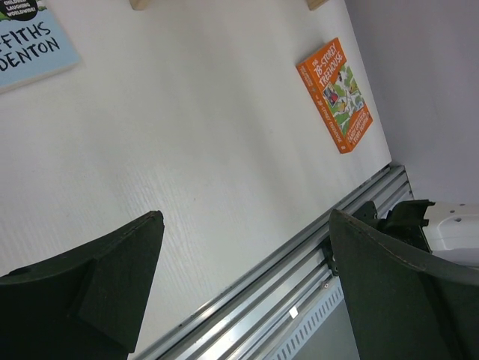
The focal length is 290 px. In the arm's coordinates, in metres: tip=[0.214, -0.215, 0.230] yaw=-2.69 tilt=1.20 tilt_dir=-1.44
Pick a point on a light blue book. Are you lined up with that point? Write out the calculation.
Light blue book: at (37, 50)
Spot straight below the gripper: (122, 231)
Offset right in the image ≈ -0.098 m
Offset up in the image ≈ 0.158 m
Image right, in the arm's axes = (cos(yaw), sin(yaw)) = (cos(-2.69), sin(-2.69)) = (-0.900, -0.436)
Image up, in the arm's axes = (-sin(yaw), cos(yaw)) = (0.436, -0.900)
Move = offset right × image right + offset up × image up = -0.098 × (-0.900, -0.436) + 0.158 × (0.436, -0.900) = (0.157, -0.099) m
Target = tip + move = (0.214, -0.215) + (0.157, -0.099) = (0.371, -0.314) m
Length of the move = √(0.157² + (-0.099)²) = 0.186 m
Lined up (within 0.02 m)? 0.186 ≥ 0.02, so no
